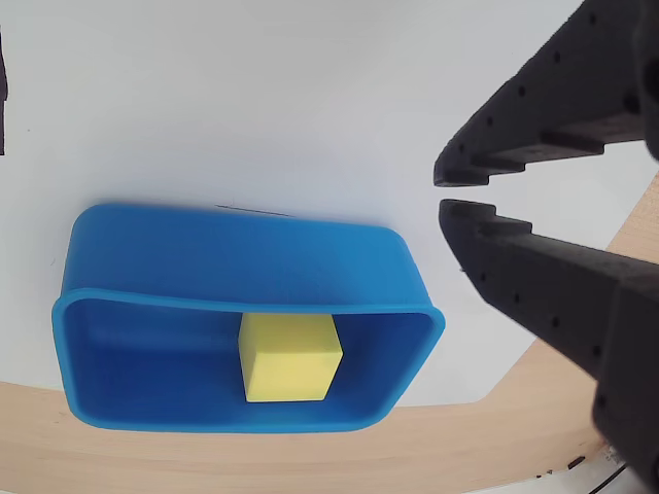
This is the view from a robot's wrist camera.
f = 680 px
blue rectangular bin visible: 1.
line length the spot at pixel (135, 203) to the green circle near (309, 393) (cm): Can't see any green circle.
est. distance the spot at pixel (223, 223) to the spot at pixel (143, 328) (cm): 9.4
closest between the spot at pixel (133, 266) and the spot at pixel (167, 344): spot at pixel (133, 266)
